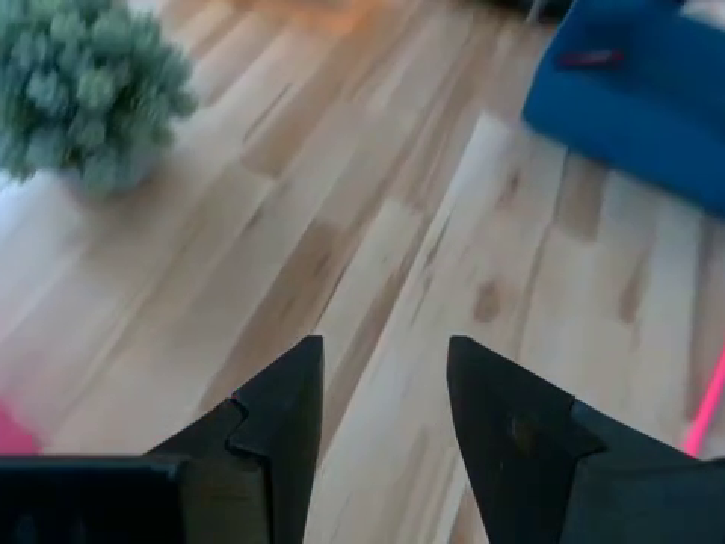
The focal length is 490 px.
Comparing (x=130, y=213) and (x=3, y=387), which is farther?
(x=130, y=213)

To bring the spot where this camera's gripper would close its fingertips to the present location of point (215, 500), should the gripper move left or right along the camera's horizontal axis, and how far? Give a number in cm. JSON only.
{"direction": "left", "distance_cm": 1.9}

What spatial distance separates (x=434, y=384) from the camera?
0.339m

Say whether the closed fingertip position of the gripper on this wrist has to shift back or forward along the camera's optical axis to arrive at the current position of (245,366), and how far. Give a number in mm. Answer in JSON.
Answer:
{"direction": "forward", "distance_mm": 217}

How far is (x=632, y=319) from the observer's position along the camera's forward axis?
387 millimetres

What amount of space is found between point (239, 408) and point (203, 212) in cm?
33.7

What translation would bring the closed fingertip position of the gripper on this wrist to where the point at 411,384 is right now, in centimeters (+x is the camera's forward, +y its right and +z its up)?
(22.7, 2.6, -5.7)

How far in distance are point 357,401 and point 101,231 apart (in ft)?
0.749

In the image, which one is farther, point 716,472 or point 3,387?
point 3,387

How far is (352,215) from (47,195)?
239 millimetres

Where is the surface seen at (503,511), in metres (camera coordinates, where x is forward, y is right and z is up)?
(0.079, 0.023, -0.039)

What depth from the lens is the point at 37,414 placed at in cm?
29.3

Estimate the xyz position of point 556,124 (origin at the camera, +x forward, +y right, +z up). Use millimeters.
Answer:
(466, 183, 139)

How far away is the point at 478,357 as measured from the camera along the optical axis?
0.303ft

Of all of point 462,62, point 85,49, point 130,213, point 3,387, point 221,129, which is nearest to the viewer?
point 85,49

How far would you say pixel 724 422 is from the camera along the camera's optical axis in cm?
35.4

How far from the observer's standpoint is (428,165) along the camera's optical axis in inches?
17.33

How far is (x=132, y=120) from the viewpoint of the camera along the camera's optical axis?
305mm

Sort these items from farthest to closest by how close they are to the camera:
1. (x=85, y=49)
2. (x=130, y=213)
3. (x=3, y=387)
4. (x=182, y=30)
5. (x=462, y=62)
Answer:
(x=462, y=62)
(x=182, y=30)
(x=130, y=213)
(x=3, y=387)
(x=85, y=49)

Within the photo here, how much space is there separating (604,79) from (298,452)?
0.587m

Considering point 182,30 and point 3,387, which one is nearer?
point 3,387

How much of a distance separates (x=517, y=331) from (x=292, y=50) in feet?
1.150

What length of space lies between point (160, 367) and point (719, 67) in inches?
24.25

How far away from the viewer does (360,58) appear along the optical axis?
19.74 inches

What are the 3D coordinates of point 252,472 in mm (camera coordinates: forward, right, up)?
(52, -12, -22)

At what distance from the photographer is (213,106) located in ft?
1.446

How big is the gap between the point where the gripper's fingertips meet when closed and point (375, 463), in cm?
22.2
